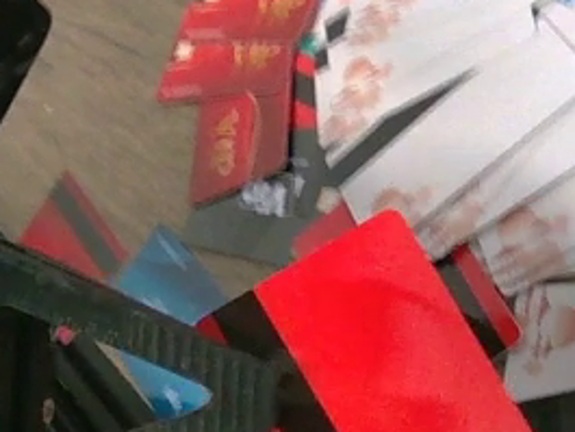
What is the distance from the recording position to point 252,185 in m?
0.337

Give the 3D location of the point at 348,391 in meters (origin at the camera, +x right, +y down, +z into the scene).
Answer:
(0.013, 0.037, 0.176)

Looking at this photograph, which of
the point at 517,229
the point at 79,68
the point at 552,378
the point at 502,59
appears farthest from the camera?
the point at 79,68

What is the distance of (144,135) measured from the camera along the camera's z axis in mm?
404

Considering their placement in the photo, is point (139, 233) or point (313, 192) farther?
point (139, 233)

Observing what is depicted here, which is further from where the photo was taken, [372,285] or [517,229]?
[517,229]

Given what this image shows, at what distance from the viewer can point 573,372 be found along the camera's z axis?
22.5 cm

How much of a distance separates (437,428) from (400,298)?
1.09 inches

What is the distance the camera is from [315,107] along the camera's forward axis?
0.330 metres

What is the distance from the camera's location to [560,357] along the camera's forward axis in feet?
0.752

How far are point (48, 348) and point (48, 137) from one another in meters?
0.278

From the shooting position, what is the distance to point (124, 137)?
0.414 metres

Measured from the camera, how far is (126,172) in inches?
15.83

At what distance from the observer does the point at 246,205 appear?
33.7 cm

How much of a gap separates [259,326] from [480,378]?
0.049 meters

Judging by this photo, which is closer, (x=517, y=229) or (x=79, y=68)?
(x=517, y=229)

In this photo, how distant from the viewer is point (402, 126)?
0.960ft

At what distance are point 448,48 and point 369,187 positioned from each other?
5.4 centimetres

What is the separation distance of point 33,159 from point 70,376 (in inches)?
5.69

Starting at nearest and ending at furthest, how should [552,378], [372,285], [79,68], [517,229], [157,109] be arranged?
[372,285] → [552,378] → [517,229] → [157,109] → [79,68]

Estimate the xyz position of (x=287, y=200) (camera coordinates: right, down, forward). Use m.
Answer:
(0.000, -0.005, 0.321)

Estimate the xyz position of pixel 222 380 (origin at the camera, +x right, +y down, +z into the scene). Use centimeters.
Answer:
(-1.4, 3.6, 18.1)

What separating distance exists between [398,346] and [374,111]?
0.477 feet
